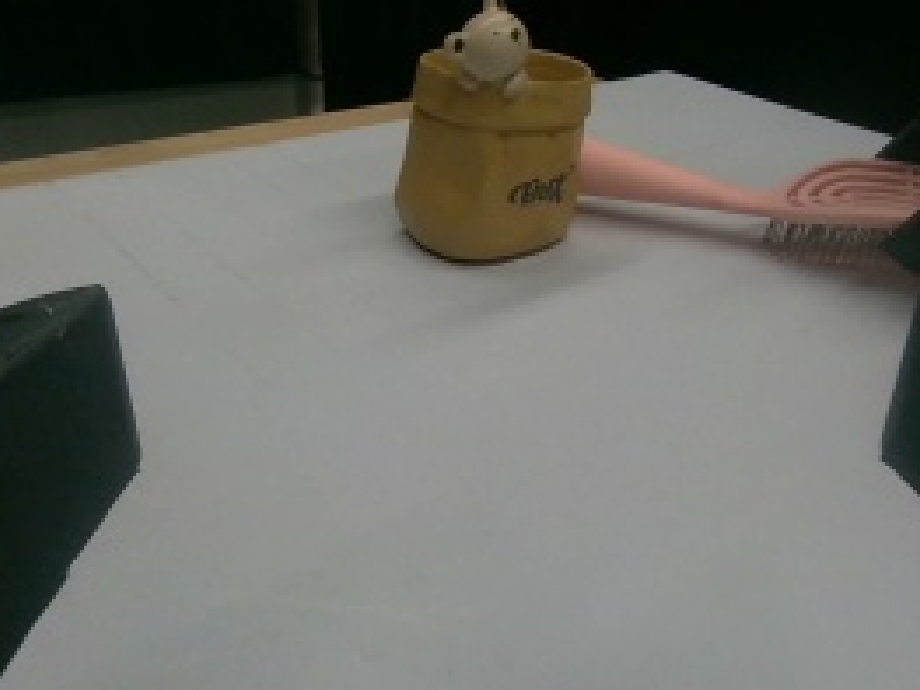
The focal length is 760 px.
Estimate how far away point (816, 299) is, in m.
0.332
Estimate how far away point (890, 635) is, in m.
0.182
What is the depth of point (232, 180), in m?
0.403
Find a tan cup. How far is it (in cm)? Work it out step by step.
Position in the image: (491, 183)
Edges: (407, 141), (577, 167)
Apparent size = √((577 - 407)² + (167 - 141)²) = 172 px
Actual size ≈ 7.5 cm
Depth = focal length × actual size / apparent size = 760 × 7.5 / 172 = 33.1 cm
